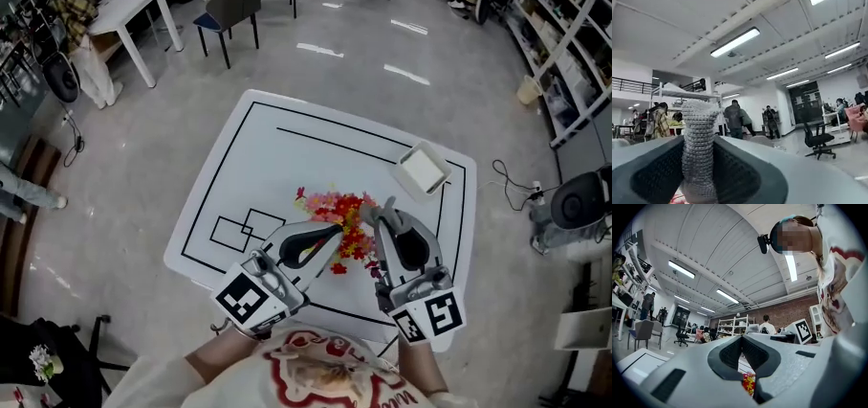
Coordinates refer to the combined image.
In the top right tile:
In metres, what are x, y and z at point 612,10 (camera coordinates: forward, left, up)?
(1.068, 1.838, 1.316)

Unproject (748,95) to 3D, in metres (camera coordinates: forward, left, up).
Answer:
(5.883, -0.363, 0.277)

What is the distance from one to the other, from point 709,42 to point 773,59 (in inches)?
108.38

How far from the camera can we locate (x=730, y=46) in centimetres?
264.7

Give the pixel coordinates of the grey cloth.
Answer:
(699, 152)

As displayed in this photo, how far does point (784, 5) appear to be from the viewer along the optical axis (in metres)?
2.19

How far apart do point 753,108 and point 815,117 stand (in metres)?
2.64

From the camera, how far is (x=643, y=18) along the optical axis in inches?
65.11

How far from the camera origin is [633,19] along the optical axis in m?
1.60

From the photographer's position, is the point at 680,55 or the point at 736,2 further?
the point at 680,55

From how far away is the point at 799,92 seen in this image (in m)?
5.92

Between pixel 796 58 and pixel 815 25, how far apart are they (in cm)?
200.8

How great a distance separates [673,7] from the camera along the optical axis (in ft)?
5.46

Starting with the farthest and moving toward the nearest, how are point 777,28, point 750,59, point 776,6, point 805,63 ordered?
point 805,63, point 750,59, point 777,28, point 776,6

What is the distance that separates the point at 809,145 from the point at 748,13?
2.91m

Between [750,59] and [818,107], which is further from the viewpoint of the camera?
[818,107]

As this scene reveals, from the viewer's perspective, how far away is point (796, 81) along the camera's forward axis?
5.75 metres

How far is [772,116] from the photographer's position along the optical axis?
5629 mm
